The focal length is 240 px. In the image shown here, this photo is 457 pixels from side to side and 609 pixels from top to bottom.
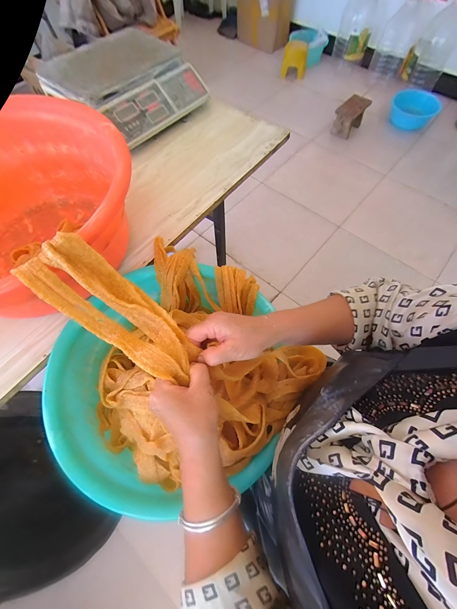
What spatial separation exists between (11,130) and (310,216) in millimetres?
1504

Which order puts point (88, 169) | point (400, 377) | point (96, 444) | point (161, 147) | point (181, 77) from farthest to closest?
point (181, 77), point (161, 147), point (88, 169), point (96, 444), point (400, 377)

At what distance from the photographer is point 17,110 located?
0.478 metres

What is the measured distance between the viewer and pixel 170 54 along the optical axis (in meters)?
0.737

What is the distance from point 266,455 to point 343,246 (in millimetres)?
1366

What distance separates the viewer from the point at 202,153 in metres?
0.680

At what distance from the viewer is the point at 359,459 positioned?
17.5 centimetres

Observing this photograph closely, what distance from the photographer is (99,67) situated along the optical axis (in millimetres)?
675

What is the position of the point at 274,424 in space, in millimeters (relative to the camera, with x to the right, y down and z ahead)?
(78, 204, 384)

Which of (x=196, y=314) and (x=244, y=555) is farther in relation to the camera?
(x=196, y=314)

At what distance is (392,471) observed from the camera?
149 millimetres

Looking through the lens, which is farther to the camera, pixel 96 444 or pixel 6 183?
pixel 6 183

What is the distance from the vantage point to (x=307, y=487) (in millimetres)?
202

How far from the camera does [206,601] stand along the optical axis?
0.680ft

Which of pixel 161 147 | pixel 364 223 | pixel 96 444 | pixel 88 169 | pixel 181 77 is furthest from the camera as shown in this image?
pixel 364 223

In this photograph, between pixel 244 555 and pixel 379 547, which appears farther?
pixel 244 555

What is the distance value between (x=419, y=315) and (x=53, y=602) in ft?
5.274

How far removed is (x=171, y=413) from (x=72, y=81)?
33.77 inches

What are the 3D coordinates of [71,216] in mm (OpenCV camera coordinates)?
(-353, -193, 558)

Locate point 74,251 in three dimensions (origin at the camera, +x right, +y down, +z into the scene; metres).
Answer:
(-0.185, -0.061, 0.297)

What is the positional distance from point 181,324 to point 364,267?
124.3cm

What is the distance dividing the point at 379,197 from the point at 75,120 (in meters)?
1.547

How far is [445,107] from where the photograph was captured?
1.690 metres
